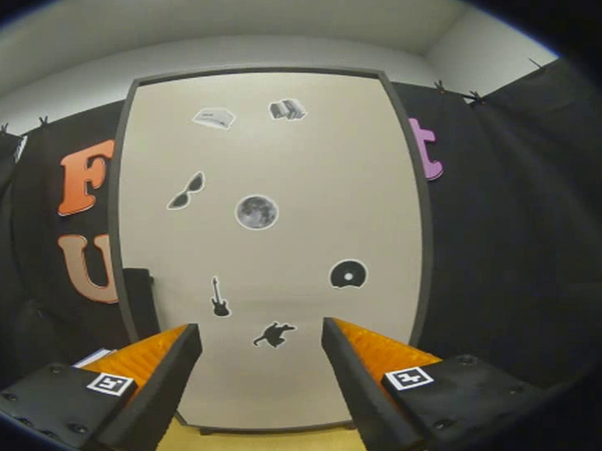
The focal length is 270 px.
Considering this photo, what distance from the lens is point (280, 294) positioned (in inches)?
10.64

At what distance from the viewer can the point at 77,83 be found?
112.4 centimetres

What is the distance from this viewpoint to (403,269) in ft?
0.929

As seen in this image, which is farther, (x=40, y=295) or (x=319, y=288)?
(x=40, y=295)

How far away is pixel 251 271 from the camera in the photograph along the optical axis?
26.7 cm

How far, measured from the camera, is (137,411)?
0.180ft

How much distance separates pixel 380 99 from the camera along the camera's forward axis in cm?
29.6

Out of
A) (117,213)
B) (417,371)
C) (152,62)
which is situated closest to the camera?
(417,371)

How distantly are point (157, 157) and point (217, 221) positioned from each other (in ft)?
0.369

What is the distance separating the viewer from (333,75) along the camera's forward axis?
29.2 centimetres

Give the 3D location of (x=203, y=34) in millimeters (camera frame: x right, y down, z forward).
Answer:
(-592, -1533, 1316)

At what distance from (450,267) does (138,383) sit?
91.7 cm

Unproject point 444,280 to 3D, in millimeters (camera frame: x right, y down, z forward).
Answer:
(484, 199, 793)

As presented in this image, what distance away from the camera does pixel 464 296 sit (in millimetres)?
799

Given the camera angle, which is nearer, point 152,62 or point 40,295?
point 40,295

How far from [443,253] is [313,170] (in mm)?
703

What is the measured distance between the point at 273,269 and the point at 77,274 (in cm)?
89.4

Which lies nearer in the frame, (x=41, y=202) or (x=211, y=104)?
(x=211, y=104)

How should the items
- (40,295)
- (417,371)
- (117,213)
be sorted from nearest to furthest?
(417,371) → (117,213) → (40,295)

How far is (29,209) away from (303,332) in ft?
3.976

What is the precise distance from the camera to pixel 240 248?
267 mm

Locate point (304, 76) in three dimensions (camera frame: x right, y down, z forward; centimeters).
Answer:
(1.2, -21.3, 28.9)

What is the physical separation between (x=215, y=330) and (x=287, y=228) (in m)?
0.151
